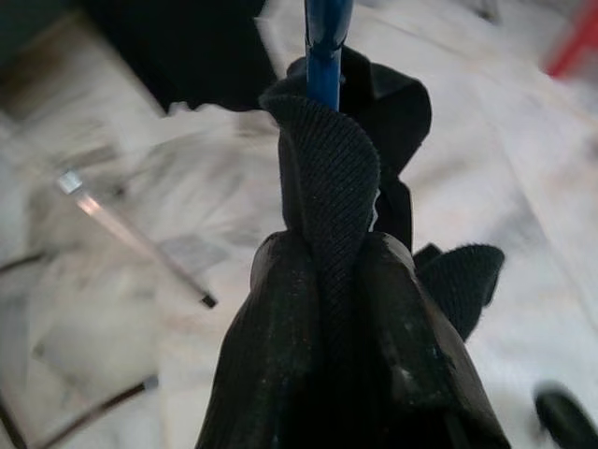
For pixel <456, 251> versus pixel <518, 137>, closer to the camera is pixel <456, 251>.
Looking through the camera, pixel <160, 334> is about 82 cm away.
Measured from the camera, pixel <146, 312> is 84 cm away.
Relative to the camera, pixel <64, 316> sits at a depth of 86 cm.
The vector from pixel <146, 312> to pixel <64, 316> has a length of 20 cm.
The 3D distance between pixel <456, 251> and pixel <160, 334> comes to 83 cm.
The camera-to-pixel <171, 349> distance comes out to 80 cm.
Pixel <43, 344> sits 85 cm from the camera.
